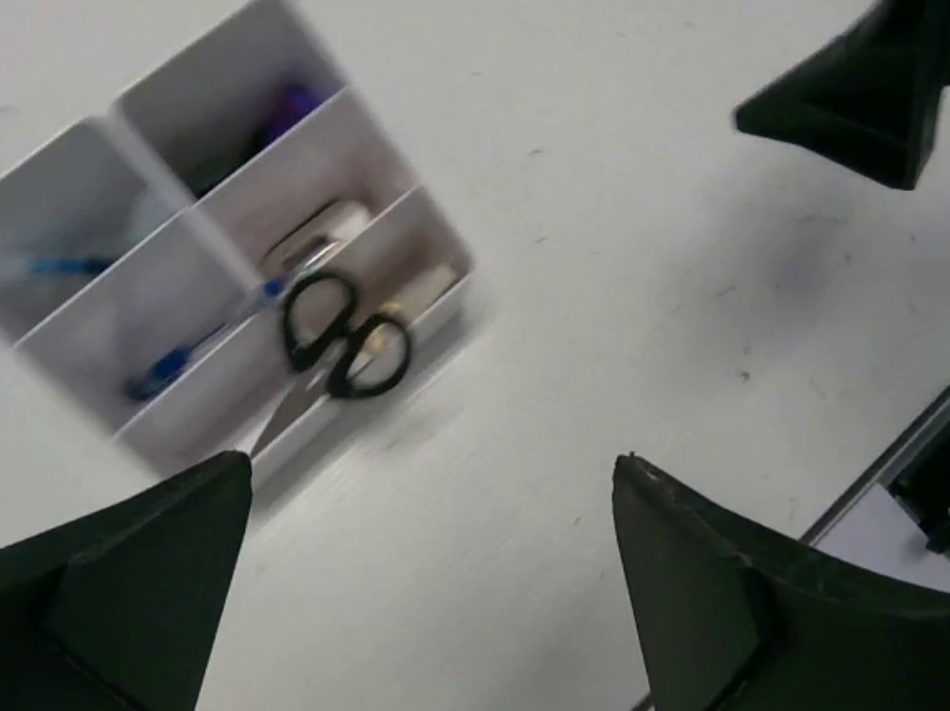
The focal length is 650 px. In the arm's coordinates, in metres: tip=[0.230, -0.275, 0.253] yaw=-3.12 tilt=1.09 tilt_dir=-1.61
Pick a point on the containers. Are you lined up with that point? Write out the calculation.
Containers: pixel (431, 241)
Spot straight below the gripper: (400, 505)
Error right in the image ≈ 0.013 m
Error up in the image ≈ 0.145 m
Image right, in the arm's axes = (cos(yaw), sin(yaw)) = (cos(-3.12), sin(-3.12)) = (-1.000, -0.022)
Image up, in the arm's axes = (-sin(yaw), cos(yaw)) = (0.022, -1.000)
Move = error right * image right + error up * image up = 0.013 * (-1.000, -0.022) + 0.145 * (0.022, -1.000) = (-0.010, -0.145) m
Target = tip + move = (0.230, -0.275) + (-0.010, -0.145) = (0.220, -0.420) m
Length of the move = sqrt((-0.010)^2 + (-0.145)^2) = 0.145 m
Lined up (within 0.02 m)? 0.145 >= 0.02, so no
